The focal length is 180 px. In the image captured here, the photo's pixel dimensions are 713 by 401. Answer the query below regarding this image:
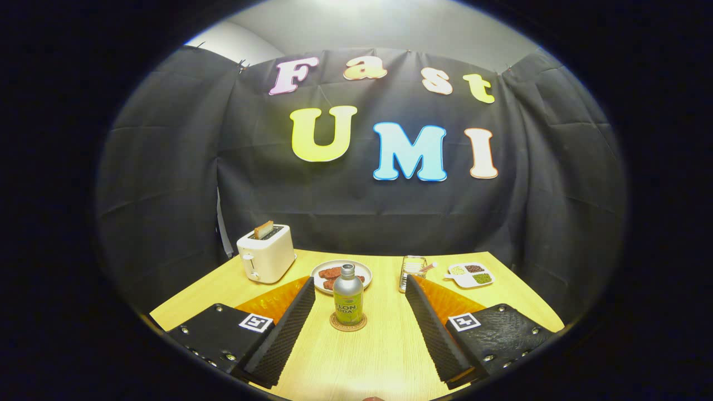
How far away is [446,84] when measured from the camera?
2.167 ft

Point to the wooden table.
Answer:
(356, 357)

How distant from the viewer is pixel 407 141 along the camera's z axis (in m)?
0.733

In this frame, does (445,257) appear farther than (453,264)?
Yes

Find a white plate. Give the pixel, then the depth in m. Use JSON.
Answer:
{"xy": [334, 267], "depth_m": 0.585}

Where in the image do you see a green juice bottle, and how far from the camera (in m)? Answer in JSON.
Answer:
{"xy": [348, 295], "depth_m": 0.311}

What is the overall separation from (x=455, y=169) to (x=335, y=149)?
552mm

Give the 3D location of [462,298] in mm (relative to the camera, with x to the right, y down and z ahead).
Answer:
(69, 71, 95)

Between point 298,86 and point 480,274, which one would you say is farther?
point 298,86

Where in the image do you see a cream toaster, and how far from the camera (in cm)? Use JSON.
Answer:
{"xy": [266, 253], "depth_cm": 49.1}

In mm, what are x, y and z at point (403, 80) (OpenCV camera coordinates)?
(212, -745, 689)

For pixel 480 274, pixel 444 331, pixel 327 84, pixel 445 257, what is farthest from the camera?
pixel 327 84

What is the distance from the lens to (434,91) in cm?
67.9

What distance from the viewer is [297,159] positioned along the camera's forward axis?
32.02 inches

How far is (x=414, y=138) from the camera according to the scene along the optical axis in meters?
0.732

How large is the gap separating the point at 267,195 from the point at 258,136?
39.1cm

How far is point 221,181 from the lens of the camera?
2.956 feet

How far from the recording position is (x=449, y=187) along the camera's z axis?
73.8cm

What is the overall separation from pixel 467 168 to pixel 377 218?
0.491 m

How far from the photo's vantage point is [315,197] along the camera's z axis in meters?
0.832

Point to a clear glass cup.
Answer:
(411, 272)

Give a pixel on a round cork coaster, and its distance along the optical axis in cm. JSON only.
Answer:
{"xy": [336, 324], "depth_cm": 34.5}

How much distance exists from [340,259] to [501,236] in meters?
0.805
